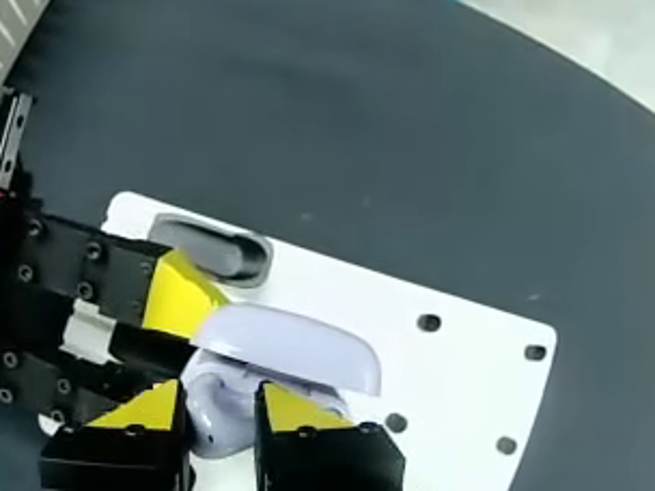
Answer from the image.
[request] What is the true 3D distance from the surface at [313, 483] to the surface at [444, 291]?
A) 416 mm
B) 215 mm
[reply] B
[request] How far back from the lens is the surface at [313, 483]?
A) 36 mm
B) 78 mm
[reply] B
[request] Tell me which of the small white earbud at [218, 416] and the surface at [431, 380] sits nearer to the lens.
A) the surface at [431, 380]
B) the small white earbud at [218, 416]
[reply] B
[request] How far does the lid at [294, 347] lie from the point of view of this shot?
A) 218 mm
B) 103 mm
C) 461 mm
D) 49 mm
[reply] B
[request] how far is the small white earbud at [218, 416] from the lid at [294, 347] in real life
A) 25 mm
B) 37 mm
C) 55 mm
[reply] A
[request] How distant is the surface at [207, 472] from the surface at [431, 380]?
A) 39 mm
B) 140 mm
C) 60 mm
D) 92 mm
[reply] B
